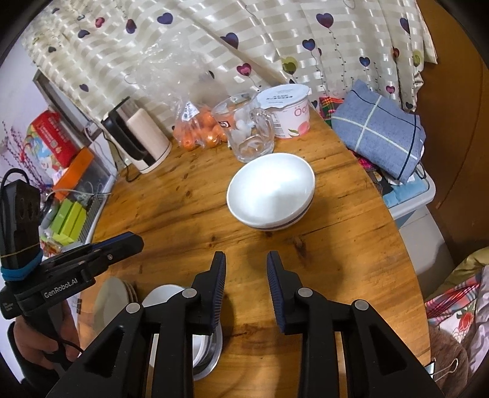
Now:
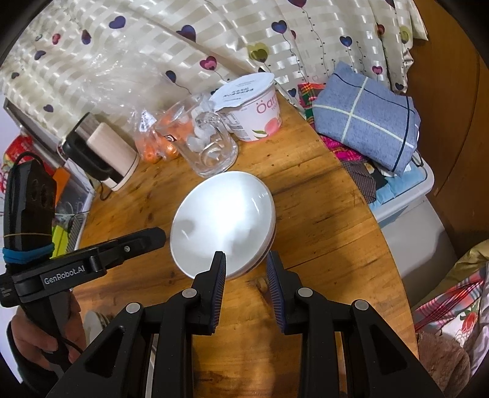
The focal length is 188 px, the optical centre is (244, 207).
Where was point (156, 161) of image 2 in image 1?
[193, 148]
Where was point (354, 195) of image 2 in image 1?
[366, 181]
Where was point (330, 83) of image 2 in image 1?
[348, 98]
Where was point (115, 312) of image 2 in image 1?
[140, 281]
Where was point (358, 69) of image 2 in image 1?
[374, 88]
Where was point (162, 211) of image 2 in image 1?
[201, 189]
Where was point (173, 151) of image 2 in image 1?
[213, 140]
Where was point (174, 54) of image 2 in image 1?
[214, 57]
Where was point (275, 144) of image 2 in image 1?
[305, 142]
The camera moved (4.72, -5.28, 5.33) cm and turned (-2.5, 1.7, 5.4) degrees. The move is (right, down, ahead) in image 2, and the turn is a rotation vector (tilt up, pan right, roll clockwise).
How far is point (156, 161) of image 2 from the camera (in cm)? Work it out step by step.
In image 1: (193, 148)
Lens distortion: too large to triangulate
Depth by eye ≈ 42.1 cm
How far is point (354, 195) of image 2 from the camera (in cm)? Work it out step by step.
In image 1: (366, 181)
Lens distortion: too large to triangulate
Depth by eye ≈ 18.6 cm
